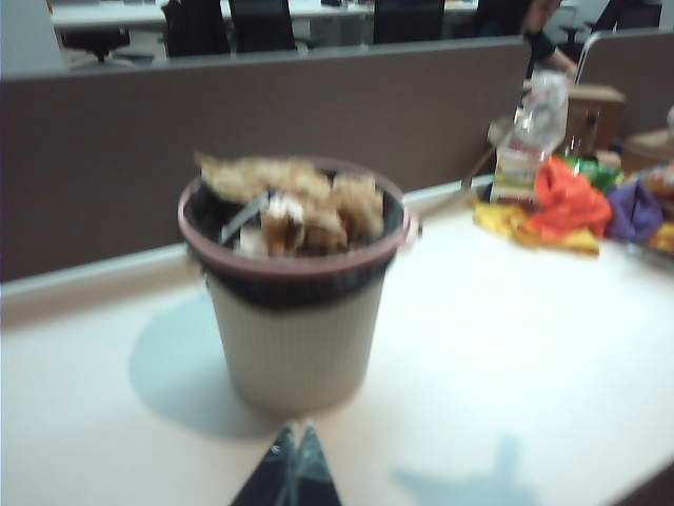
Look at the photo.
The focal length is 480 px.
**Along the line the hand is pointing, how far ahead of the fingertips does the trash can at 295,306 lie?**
31.1 cm

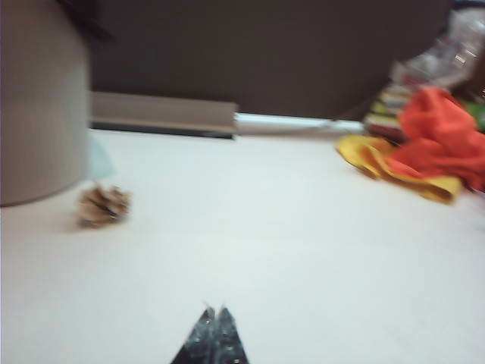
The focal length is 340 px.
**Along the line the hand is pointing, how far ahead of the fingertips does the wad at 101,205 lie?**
26.9 cm

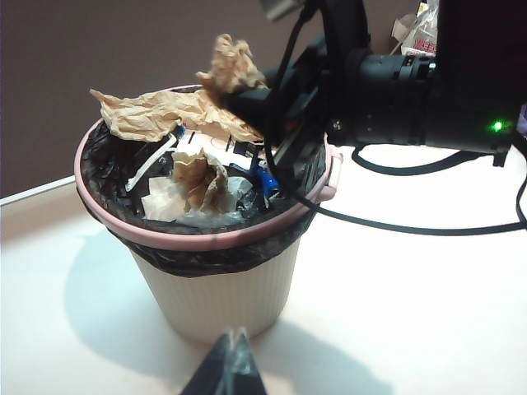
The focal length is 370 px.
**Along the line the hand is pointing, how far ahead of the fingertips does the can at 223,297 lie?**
22.7 cm

